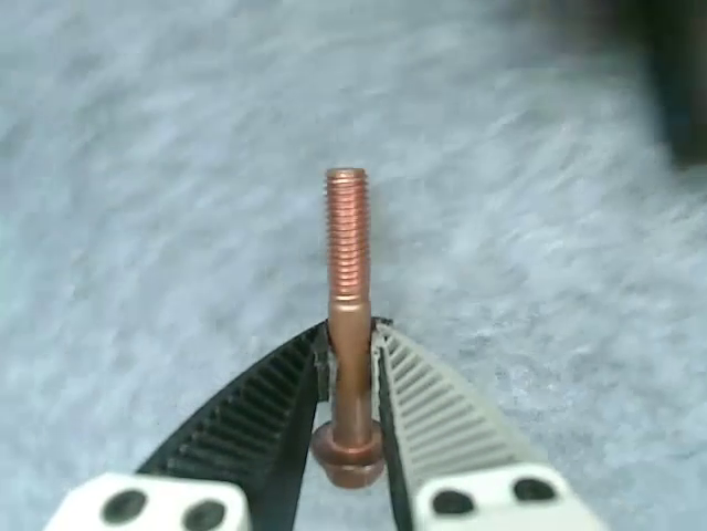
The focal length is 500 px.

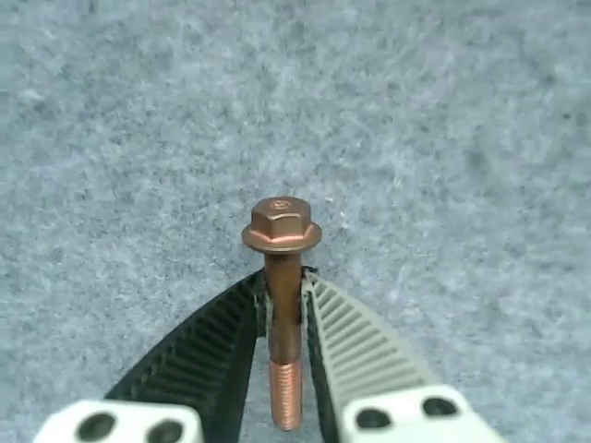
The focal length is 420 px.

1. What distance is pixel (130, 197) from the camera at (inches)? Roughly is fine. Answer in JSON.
{"answer_in": 6}
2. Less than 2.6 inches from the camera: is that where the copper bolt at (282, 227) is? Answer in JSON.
{"answer": false}
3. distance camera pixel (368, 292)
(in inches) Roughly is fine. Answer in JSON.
{"answer_in": 5}
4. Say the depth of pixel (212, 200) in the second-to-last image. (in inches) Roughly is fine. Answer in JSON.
{"answer_in": 5}
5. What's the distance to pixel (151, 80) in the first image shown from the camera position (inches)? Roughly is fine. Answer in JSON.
{"answer_in": 4}
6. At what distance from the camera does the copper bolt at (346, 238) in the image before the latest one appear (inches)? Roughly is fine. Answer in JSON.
{"answer_in": 4}
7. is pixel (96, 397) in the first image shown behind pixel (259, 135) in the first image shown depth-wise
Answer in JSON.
{"answer": true}
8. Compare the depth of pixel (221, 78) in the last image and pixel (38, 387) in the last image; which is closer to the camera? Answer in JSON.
{"answer": "pixel (221, 78) in the last image"}
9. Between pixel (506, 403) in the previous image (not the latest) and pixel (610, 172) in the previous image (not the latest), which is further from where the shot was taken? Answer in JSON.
{"answer": "pixel (506, 403) in the previous image (not the latest)"}
